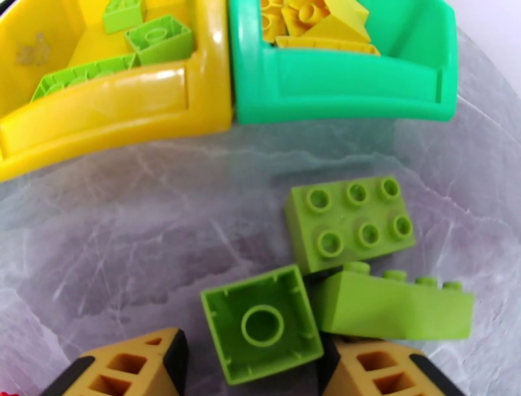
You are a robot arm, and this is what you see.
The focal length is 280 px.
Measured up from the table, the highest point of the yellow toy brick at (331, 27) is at 0.044 m.
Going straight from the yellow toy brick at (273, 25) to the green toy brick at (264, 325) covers 0.158 m.
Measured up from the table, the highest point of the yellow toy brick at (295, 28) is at 0.031 m.
